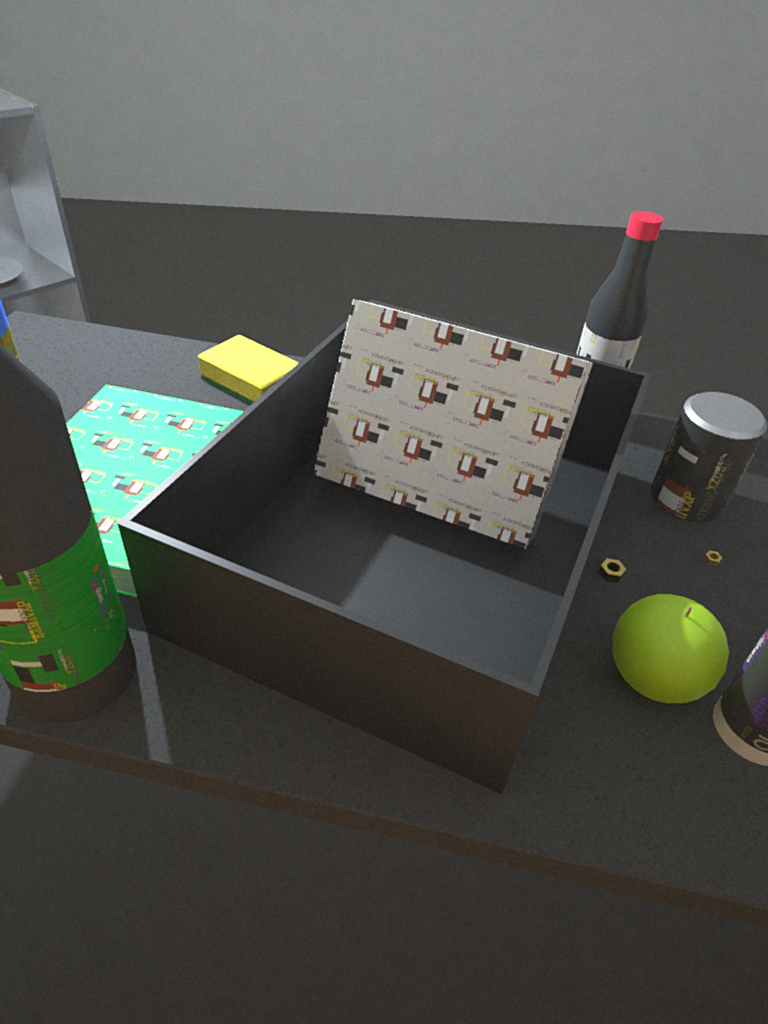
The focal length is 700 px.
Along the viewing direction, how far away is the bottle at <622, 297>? 0.706 m
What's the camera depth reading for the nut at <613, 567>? 0.641 m
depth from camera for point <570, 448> 0.754 m
